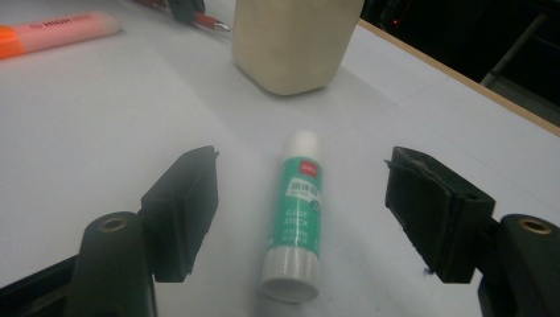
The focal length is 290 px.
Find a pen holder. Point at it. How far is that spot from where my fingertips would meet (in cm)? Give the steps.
Where the fingertips would meet: at (302, 175), depth ≈ 11.2 cm
Pen holder: at (292, 33), depth ≈ 20.2 cm
Forward = object depth - fingertip depth = 20.2 - 11.2 = 9.0 cm
Right of the fingertips ≈ 0.0 cm
Down from the fingertips ≈ -9.4 cm
Distance = sqrt(forward^2 + right^2 + down^2) = sqrt(9.0^2 + 0.0^2 + (-9.4)^2) = 13.0 cm
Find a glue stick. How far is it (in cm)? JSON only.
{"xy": [291, 267], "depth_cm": 11.8}
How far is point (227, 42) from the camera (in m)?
0.301
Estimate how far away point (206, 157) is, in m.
0.088
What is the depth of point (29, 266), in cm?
11.7
